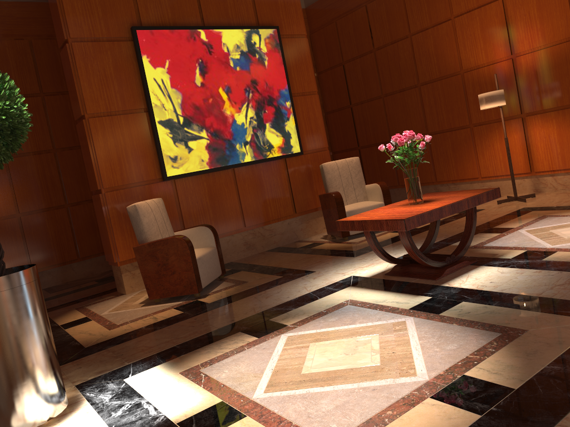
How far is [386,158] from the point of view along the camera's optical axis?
345 inches

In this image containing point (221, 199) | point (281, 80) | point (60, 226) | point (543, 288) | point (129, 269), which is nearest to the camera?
point (543, 288)

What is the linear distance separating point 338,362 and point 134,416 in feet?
3.41

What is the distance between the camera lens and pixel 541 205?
226 inches

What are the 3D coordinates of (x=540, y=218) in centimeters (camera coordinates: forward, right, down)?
(504, 261, 26)

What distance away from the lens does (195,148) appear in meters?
5.78

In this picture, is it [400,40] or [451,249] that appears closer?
[451,249]

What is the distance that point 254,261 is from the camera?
5818mm

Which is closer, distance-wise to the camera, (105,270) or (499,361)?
(499,361)

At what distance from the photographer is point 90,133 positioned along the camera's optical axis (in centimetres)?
520

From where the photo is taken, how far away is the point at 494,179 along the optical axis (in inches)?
284

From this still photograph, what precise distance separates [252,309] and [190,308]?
68 cm

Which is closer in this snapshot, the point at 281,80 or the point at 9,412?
the point at 9,412

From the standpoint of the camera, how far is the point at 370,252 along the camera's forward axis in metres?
5.05

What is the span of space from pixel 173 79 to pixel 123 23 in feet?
2.61

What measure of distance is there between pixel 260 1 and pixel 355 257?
3687mm

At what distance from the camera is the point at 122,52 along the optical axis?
5.42 meters

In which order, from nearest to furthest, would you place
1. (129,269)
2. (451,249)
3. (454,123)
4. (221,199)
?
(451,249) → (129,269) → (221,199) → (454,123)

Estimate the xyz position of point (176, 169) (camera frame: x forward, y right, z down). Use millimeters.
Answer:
(5629, -1236, -274)

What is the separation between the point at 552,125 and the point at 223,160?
423 centimetres

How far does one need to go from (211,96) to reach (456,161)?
397 cm

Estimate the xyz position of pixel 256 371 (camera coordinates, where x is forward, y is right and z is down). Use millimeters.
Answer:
(2636, -150, 952)

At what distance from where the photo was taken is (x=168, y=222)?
5105 millimetres
